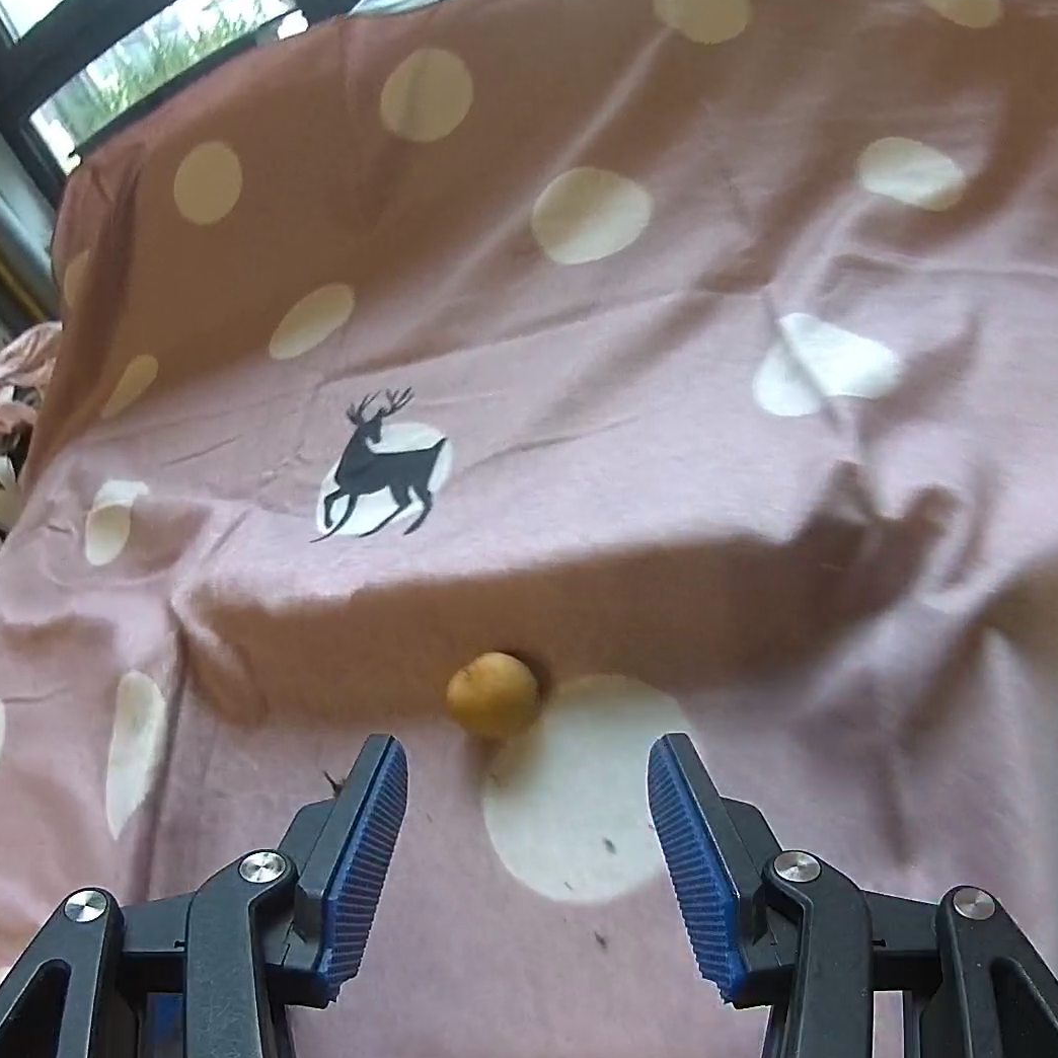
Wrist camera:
Question: What does the small yellow fruit located at (494, 699) measure across, in centimeters? Digits only.
Answer: 2.8

